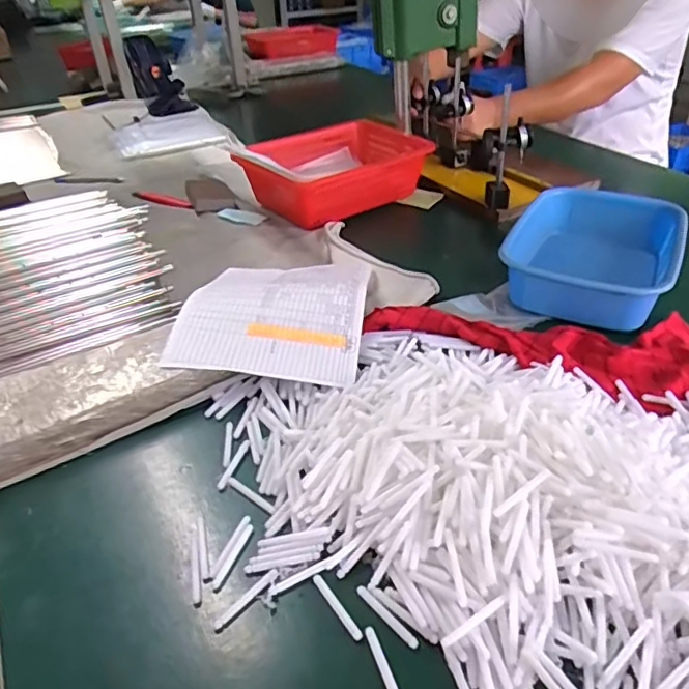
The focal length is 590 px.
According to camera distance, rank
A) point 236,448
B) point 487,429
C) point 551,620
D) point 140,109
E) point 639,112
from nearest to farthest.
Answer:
point 551,620, point 487,429, point 236,448, point 639,112, point 140,109

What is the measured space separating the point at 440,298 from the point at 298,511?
387 millimetres

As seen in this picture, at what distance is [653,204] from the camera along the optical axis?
0.830 metres

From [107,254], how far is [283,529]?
43.2cm

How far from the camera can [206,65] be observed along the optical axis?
173.9 centimetres

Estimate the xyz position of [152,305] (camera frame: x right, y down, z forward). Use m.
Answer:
(-0.229, -0.047, 0.712)

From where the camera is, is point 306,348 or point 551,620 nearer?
point 551,620

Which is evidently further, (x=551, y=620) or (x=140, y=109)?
(x=140, y=109)

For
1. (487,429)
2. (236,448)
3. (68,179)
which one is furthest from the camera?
(68,179)

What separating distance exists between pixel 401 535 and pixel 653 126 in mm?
1348

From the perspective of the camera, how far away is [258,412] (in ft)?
1.959

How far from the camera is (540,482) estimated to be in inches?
18.07

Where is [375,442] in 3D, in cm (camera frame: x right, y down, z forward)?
(2.8, 8.7, 51.6)

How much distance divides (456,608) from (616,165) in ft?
4.156

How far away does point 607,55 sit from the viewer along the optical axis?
115.8 cm

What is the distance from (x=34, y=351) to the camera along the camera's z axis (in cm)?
63.9

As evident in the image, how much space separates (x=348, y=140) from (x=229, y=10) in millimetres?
1057

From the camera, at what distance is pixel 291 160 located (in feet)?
3.490

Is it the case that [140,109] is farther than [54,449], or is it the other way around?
[140,109]

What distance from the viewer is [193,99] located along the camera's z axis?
63.11 inches

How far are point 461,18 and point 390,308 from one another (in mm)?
648

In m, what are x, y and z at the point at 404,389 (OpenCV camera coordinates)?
(0.059, 0.044, 0.577)

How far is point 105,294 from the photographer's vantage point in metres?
0.703
